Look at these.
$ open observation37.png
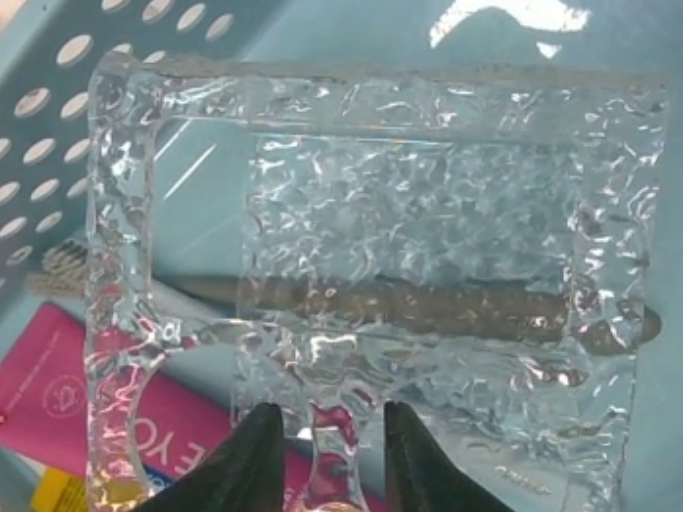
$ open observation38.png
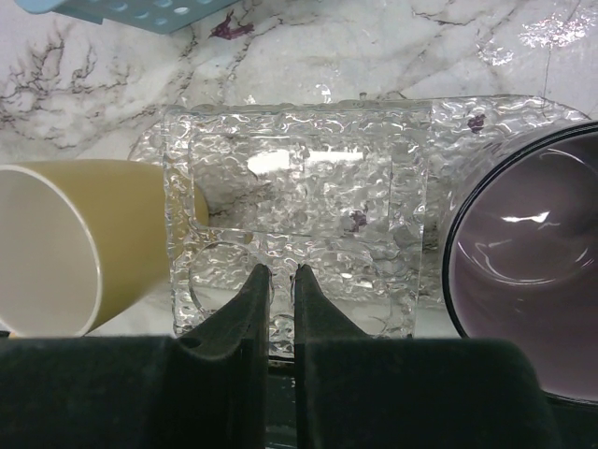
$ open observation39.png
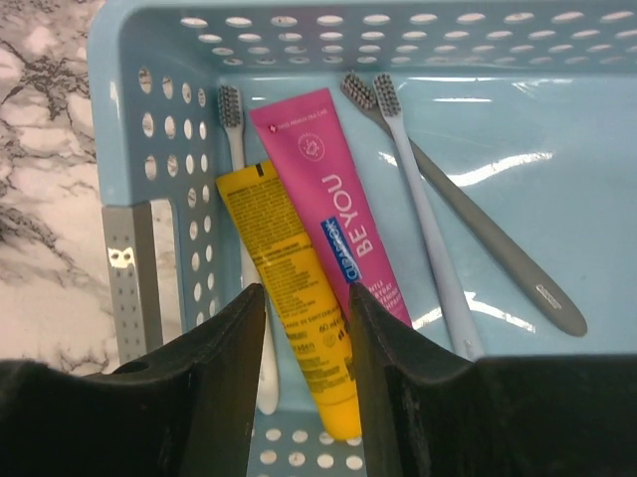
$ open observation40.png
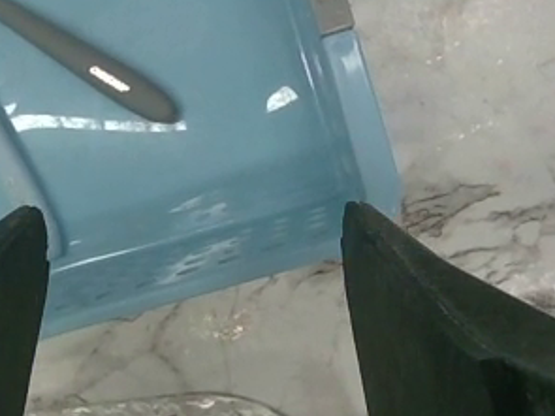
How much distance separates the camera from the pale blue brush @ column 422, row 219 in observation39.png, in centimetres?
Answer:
20.0 centimeters
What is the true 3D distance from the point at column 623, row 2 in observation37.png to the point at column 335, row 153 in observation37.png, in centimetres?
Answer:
10.1 centimeters
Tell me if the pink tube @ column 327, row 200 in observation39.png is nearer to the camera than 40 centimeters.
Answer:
yes
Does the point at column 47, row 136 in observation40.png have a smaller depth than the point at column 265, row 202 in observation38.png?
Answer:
no
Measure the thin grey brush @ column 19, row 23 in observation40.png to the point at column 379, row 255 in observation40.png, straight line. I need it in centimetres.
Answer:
23.8 centimeters
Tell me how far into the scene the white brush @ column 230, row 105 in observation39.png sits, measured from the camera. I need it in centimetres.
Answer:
18.5 centimeters
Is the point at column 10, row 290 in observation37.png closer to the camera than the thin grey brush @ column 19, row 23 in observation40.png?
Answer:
yes
